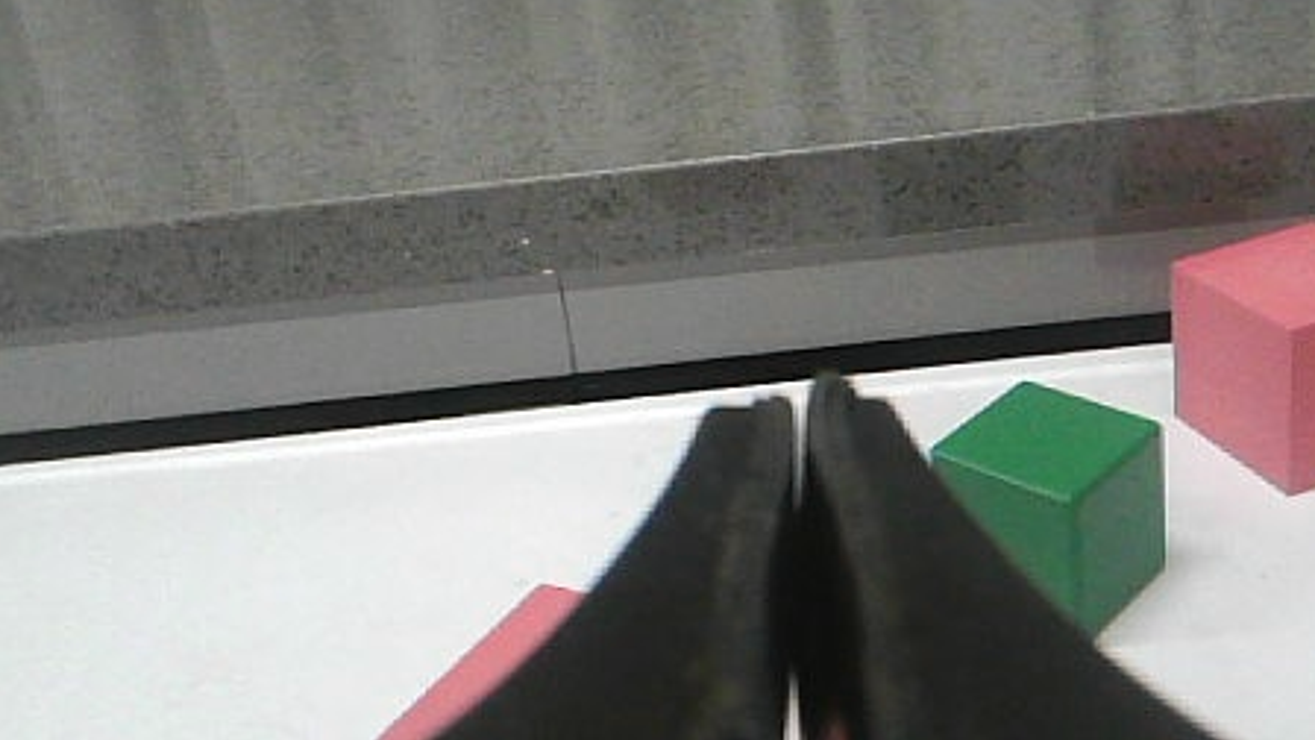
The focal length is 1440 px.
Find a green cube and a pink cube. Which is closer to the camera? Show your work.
Green cube: at (1058, 474), depth ≈ 39.6 cm
Pink cube: at (1304, 330), depth ≈ 44.2 cm
Compare the depths: 39.6 < 44.2
Closer: green cube
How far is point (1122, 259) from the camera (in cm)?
55.2
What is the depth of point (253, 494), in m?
0.527
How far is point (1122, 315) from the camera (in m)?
0.563
